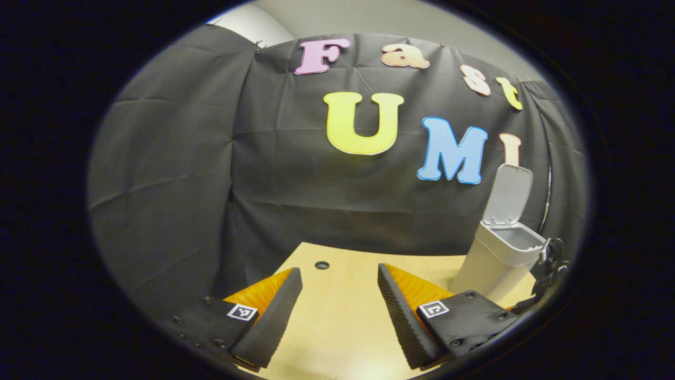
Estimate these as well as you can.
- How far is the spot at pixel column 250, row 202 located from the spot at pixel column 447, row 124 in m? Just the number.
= 1.112
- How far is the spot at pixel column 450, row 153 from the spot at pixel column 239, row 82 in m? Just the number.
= 1.298
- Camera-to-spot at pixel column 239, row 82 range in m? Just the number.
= 0.693
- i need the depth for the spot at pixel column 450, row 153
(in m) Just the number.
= 0.647
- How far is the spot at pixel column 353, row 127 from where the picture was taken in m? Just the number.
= 0.710
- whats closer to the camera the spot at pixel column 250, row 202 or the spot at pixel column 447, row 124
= spot at pixel column 447, row 124
